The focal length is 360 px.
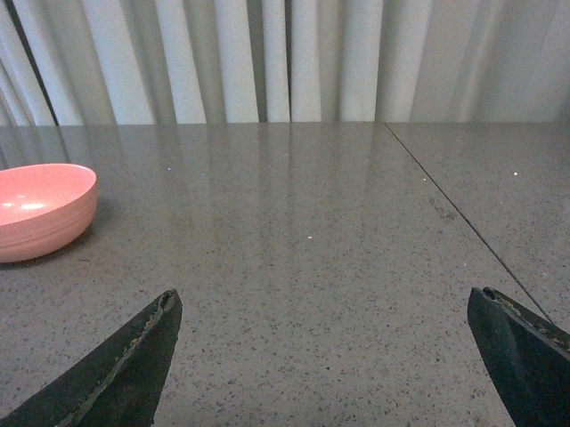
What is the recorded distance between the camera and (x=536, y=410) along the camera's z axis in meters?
0.08

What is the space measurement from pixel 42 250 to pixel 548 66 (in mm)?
858

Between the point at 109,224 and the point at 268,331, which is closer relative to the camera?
the point at 268,331

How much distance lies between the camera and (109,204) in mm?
415

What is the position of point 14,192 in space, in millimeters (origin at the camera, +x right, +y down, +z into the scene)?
(-278, -26, 361)

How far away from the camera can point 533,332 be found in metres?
0.08

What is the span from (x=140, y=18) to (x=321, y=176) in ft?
1.45

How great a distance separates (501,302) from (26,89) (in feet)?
2.72

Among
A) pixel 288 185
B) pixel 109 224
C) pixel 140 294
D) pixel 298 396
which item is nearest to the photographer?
pixel 298 396

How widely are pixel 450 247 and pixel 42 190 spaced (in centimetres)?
41.8

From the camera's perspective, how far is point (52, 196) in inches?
14.76

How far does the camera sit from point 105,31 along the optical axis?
604 millimetres

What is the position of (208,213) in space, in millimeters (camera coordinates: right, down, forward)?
(-84, -4, 391)

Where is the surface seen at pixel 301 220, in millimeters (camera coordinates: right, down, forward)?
(17, 2, 377)

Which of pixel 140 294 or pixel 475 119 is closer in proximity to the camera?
pixel 140 294

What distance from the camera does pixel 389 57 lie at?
65.6 cm

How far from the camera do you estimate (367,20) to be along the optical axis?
23.73 inches

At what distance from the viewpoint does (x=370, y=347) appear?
234 millimetres

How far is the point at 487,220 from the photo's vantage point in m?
0.37

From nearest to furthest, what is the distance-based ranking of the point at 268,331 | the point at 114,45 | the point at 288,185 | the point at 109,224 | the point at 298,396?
the point at 298,396 < the point at 268,331 < the point at 109,224 < the point at 288,185 < the point at 114,45

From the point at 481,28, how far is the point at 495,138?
0.691 feet

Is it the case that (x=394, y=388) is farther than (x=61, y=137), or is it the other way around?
(x=61, y=137)

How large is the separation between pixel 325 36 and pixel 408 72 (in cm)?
17.1
